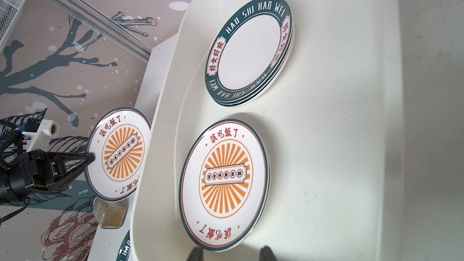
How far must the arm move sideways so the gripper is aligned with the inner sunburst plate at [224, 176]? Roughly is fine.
Maybe 1 centimetre left.

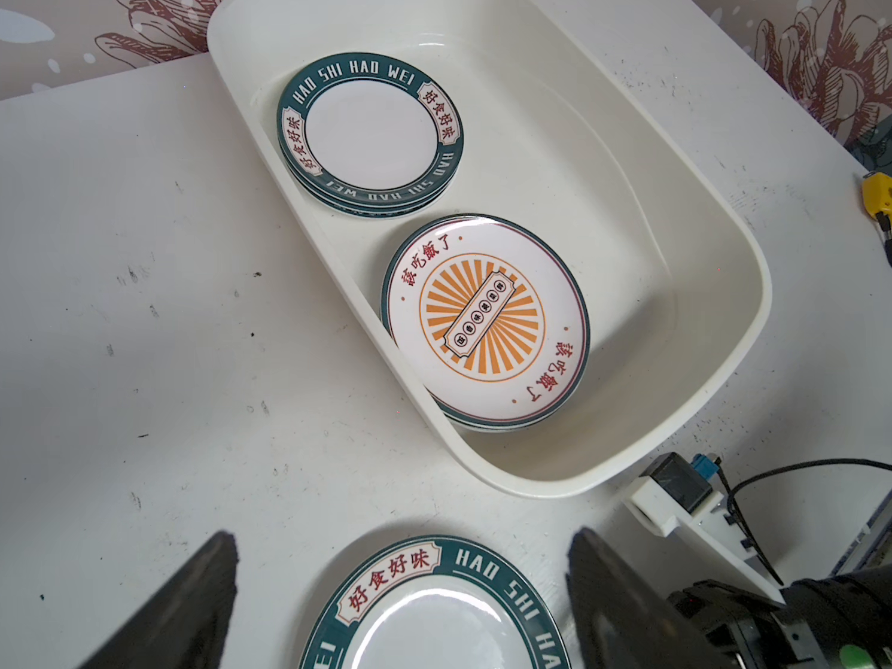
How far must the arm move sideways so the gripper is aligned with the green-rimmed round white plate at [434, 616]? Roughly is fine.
Maybe 2 centimetres right.

